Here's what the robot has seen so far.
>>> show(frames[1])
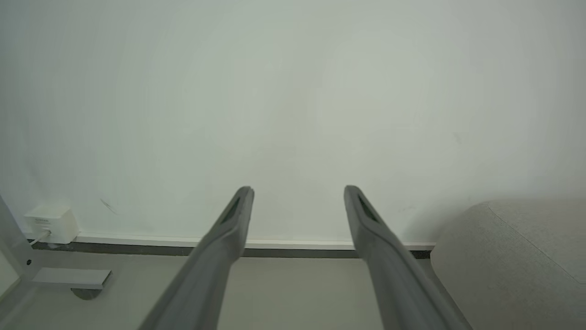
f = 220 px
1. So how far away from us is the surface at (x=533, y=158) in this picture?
Approx. 24.6 inches
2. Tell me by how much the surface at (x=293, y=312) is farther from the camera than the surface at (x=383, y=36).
Approx. 4.9 inches
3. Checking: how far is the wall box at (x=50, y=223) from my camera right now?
Approx. 21.4 inches
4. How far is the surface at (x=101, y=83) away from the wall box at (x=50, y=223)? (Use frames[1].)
Approx. 15.8 inches
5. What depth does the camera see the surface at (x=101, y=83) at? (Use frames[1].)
Approx. 17.7 inches
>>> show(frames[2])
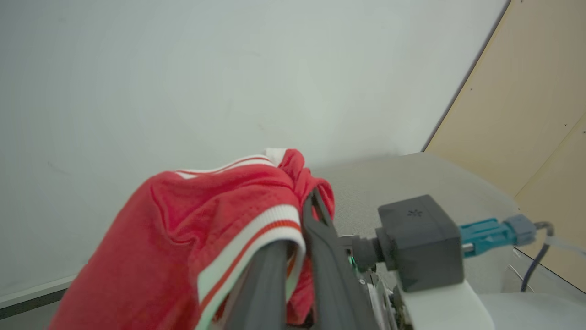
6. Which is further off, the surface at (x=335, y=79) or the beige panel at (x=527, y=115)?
The beige panel at (x=527, y=115)
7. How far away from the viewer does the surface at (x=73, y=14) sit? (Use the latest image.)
Approx. 11.9 inches
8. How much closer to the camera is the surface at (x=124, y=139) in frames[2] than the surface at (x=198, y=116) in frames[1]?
2.6 inches
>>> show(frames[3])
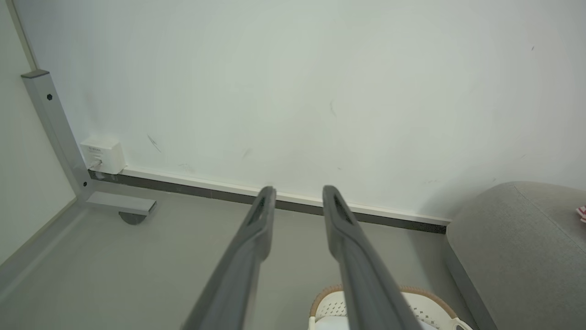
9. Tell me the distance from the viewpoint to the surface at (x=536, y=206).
Approx. 18.1 inches
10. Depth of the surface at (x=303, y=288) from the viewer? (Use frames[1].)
Approx. 25.2 inches
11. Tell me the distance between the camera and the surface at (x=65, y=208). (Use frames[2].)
Approx. 16.6 inches
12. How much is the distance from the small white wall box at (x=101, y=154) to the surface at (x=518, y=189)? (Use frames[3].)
Approx. 43.1 inches
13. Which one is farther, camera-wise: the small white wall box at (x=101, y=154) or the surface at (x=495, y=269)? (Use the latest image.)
The small white wall box at (x=101, y=154)
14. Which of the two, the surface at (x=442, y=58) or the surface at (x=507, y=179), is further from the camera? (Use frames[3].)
The surface at (x=507, y=179)
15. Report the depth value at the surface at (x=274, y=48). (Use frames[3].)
Approx. 19.7 inches
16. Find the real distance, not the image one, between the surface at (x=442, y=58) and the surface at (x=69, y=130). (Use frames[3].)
Approx. 34.3 inches
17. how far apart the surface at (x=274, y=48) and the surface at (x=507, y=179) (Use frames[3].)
Approx. 31.4 inches
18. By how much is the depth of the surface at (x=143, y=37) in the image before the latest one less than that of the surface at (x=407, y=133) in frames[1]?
7.4 inches
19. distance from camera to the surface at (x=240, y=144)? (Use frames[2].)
Approx. 24.1 inches
